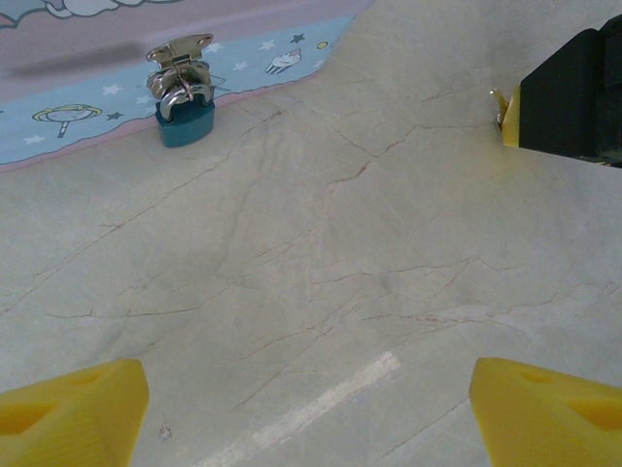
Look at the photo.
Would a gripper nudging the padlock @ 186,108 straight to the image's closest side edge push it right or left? Left.
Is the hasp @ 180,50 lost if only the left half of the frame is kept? No.
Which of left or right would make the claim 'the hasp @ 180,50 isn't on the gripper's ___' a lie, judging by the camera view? Left.
